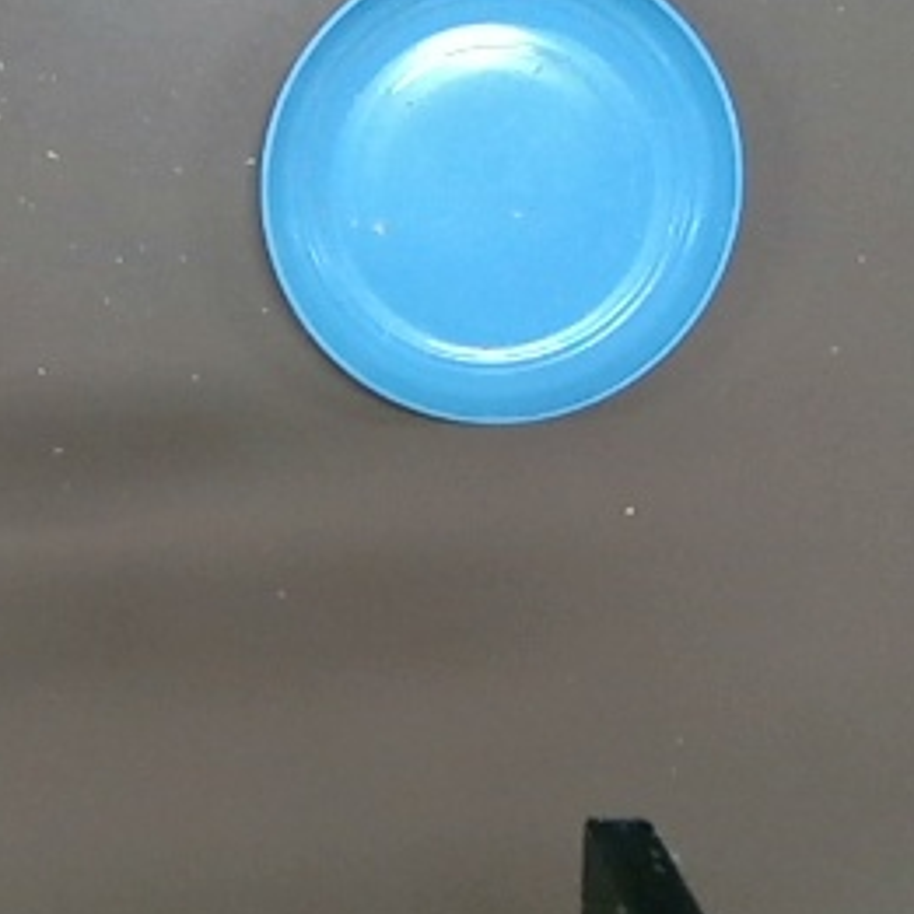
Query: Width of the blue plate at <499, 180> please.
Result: 20.0 cm
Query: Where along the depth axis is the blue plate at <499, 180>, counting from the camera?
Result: 57.2 cm
